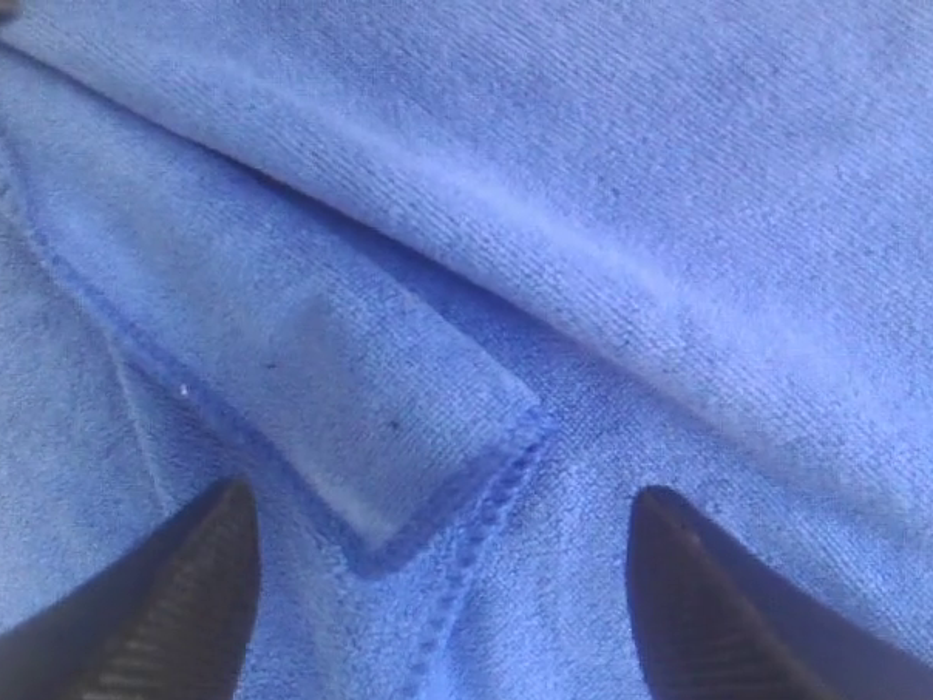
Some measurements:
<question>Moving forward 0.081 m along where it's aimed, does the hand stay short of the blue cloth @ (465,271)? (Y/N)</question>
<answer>N.</answer>
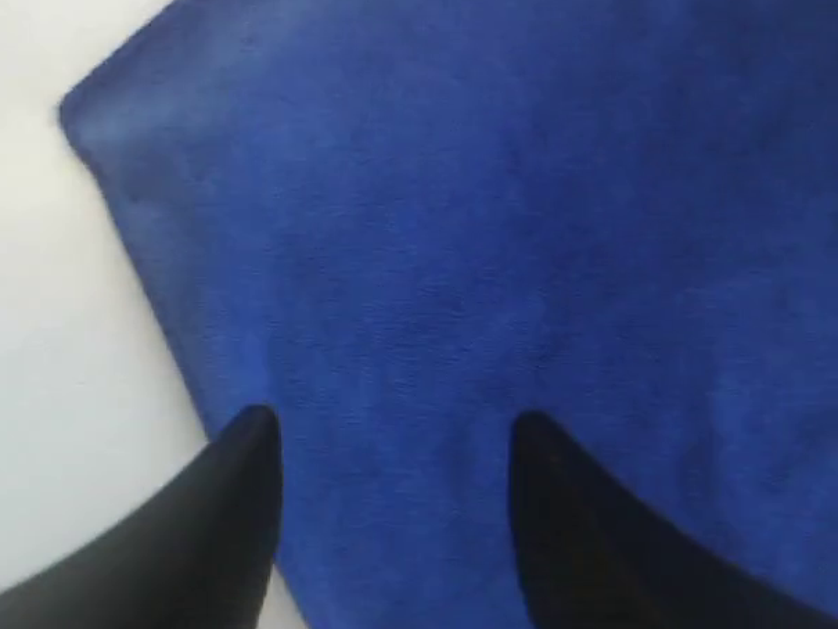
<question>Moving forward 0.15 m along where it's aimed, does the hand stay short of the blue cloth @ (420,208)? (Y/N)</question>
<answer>N.</answer>
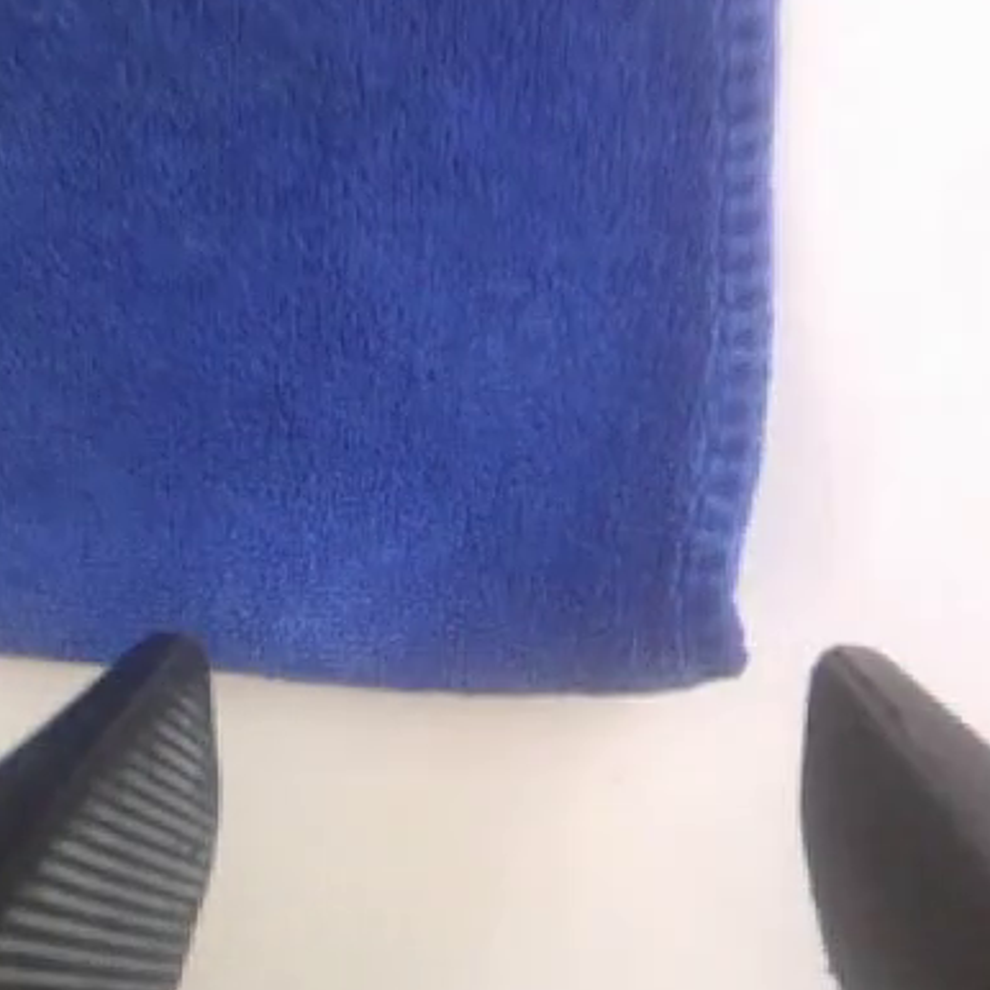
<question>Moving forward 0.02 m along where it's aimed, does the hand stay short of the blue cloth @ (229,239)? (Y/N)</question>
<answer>Y.</answer>
